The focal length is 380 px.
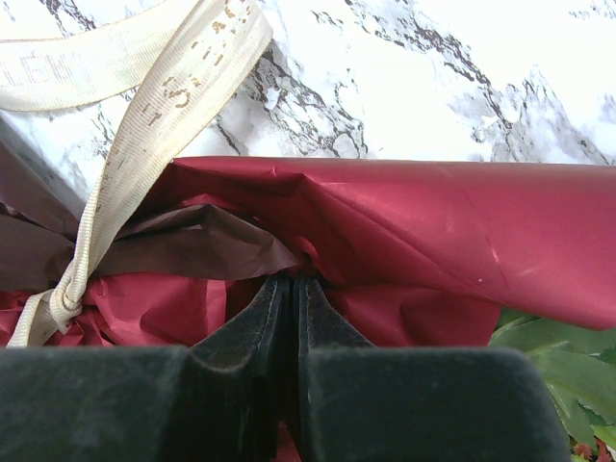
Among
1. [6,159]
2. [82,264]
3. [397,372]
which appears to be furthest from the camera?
[6,159]

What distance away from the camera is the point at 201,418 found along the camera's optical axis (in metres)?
0.04

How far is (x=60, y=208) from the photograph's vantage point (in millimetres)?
142

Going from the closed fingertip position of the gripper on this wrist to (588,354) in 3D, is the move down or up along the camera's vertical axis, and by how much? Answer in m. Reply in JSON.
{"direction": "down", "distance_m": 0.020}

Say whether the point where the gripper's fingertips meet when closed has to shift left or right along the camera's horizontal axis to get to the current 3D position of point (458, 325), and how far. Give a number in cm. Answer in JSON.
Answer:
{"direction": "right", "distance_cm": 5.2}

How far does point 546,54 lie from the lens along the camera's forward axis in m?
0.14

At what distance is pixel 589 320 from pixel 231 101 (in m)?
0.14

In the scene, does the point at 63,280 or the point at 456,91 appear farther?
the point at 456,91

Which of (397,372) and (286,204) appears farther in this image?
(286,204)

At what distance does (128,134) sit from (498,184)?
106mm

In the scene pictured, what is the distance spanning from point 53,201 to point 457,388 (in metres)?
0.16

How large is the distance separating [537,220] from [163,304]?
0.11m

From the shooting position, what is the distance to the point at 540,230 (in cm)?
9.6

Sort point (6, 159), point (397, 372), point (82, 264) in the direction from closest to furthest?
point (397, 372), point (82, 264), point (6, 159)

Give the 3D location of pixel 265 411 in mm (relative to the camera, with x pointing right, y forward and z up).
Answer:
(-8, 62, -29)

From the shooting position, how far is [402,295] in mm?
118

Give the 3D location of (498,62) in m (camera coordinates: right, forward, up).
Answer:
(0.073, 0.146, 0.067)

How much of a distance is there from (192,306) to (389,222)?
6.7 centimetres

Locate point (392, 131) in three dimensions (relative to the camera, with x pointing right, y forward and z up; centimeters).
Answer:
(3.2, 15.0, 4.1)

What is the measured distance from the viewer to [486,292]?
99 millimetres

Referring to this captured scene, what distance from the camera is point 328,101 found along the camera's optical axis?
0.490 ft

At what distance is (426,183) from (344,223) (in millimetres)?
25

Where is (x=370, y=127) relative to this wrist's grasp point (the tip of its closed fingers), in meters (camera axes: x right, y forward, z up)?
(0.029, 0.001, 0.062)

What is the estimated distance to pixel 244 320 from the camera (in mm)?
94

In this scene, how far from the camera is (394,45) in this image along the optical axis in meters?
0.15

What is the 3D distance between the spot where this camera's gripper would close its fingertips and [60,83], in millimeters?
125
